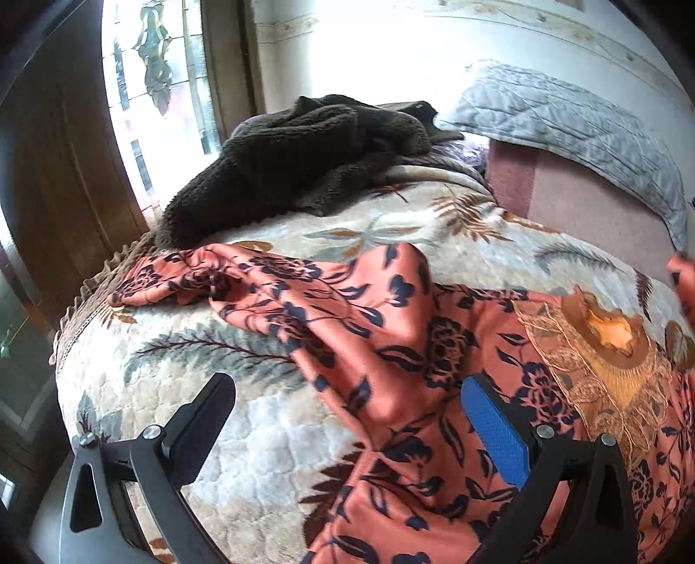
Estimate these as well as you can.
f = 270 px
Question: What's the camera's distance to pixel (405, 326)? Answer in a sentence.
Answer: As far as I can tell, pixel (405, 326) is 7.3 inches from the camera.

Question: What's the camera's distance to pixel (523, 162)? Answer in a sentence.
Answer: As far as I can tell, pixel (523, 162) is 15.7 inches from the camera.

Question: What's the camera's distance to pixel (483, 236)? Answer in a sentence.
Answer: As far as I can tell, pixel (483, 236) is 14.0 inches from the camera.

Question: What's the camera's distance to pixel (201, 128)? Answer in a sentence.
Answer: As far as I can tell, pixel (201, 128) is 26.7 inches from the camera.

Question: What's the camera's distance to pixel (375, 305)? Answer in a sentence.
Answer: As far as I can tell, pixel (375, 305) is 8.2 inches from the camera.

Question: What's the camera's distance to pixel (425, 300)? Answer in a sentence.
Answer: As far as I can tell, pixel (425, 300) is 7.9 inches from the camera.

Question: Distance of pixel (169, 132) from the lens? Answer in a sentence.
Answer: From where the picture was taken, pixel (169, 132) is about 23.1 inches away.

